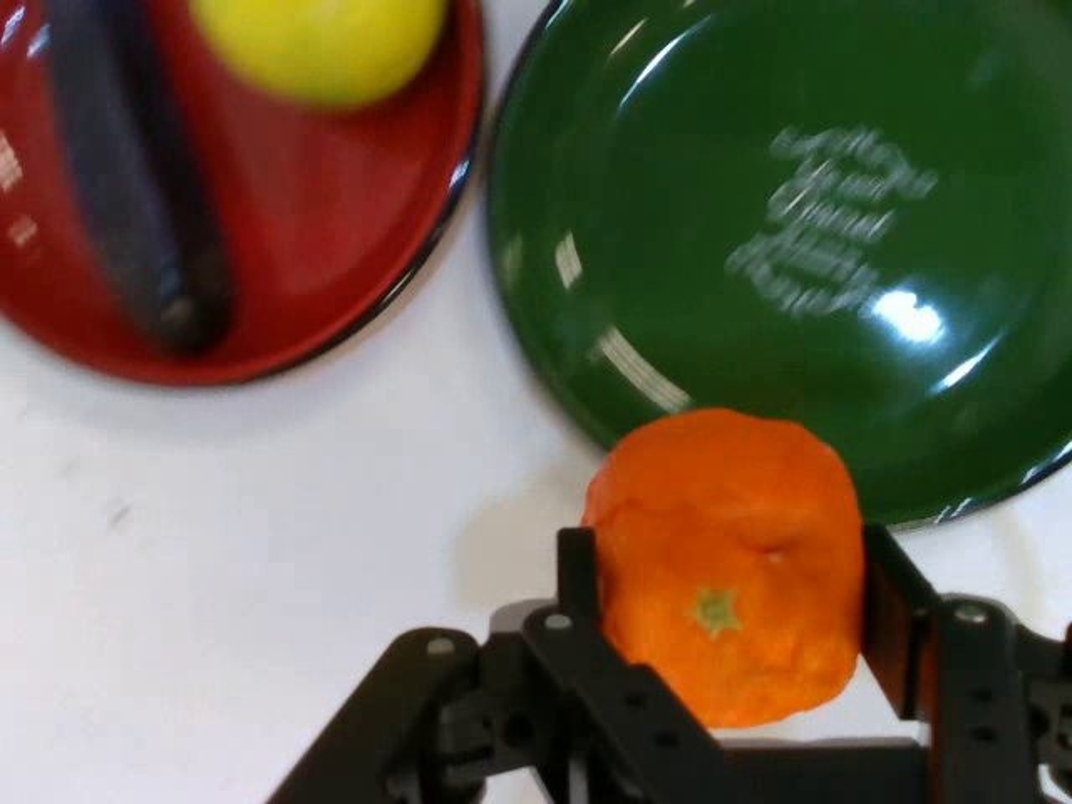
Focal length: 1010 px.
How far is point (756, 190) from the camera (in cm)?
36.3
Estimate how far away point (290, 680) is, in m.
0.415
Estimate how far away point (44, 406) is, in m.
0.436
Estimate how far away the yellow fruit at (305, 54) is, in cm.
34.1
